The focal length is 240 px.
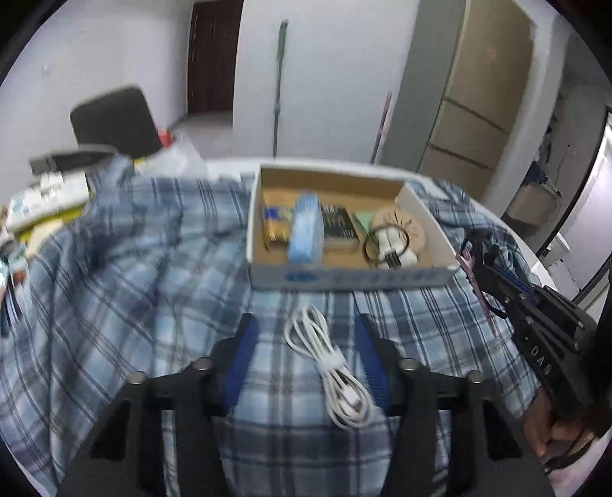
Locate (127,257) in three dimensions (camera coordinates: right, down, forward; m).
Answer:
(-0.194, -0.001, 0.203)

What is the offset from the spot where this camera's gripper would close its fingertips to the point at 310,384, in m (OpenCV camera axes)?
(0.004, 0.067, 0.040)

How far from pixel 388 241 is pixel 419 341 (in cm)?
11.7

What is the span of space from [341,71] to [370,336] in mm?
1408

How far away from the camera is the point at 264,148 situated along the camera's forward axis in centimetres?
130.6

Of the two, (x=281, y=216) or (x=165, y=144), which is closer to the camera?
(x=281, y=216)

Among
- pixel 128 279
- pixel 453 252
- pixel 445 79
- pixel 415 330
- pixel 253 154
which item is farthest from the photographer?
pixel 253 154

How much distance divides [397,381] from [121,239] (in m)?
0.278

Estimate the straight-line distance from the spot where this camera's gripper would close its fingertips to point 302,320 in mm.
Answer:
78

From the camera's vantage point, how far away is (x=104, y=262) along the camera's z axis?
0.190 metres

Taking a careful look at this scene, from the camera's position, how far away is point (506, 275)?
0.138 metres

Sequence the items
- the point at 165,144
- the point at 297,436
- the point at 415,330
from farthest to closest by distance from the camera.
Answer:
the point at 165,144 > the point at 415,330 > the point at 297,436

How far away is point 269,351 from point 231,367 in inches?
4.63

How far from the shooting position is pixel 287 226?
26.3cm

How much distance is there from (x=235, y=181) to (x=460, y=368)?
15.01 inches

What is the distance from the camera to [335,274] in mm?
214

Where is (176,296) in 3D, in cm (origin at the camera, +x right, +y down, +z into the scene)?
(-12.2, 3.6, 19.6)

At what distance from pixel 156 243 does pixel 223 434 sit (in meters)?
0.200

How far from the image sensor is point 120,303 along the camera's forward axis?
166 millimetres

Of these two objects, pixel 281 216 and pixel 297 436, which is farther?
pixel 281 216

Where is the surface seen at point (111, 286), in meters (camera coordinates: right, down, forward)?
(-0.195, 0.028, 0.176)

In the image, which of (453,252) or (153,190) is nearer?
(153,190)

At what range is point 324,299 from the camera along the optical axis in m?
0.232

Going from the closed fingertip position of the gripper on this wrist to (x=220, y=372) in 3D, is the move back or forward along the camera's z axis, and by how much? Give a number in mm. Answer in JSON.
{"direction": "back", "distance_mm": 58}

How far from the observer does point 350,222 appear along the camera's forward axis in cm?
28.8

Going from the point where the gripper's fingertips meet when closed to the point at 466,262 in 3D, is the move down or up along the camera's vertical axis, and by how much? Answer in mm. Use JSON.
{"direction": "up", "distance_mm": 31}

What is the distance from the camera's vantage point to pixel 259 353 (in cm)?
18.4
